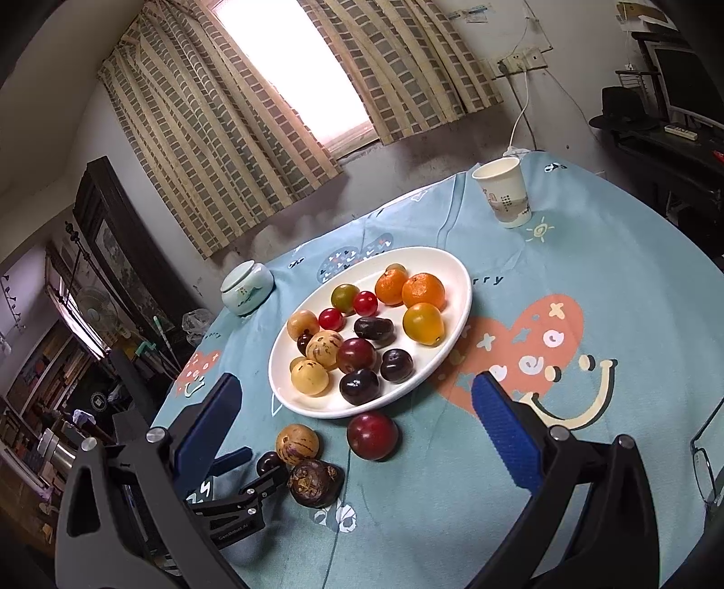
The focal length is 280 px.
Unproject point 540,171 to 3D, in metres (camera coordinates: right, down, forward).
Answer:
(0.322, -0.220, 0.379)

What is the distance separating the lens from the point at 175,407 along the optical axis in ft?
1.438

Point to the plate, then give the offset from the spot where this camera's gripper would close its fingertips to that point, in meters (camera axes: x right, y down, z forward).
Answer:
(457,272), offset (0.107, -0.062, 0.161)

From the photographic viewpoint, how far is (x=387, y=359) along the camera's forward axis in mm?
243

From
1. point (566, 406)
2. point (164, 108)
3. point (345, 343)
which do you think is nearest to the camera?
point (566, 406)

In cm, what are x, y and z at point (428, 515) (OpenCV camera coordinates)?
(4.8, 15.0, 14.2)

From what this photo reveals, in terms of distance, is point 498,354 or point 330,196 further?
point 330,196

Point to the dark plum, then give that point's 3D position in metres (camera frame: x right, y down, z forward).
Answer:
(270, 462), at (-0.083, 0.158, 0.221)

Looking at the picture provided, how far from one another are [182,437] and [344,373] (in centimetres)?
21.8

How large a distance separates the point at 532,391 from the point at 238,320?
0.612 meters

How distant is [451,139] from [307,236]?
0.761 metres

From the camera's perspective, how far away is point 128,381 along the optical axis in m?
1.444

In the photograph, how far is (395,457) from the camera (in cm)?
19.4

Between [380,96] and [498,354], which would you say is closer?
[498,354]

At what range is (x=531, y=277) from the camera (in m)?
0.251

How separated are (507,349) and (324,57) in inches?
45.44

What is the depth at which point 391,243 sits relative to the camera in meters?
0.487

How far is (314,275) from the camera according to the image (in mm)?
561

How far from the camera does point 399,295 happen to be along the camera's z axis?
327 mm
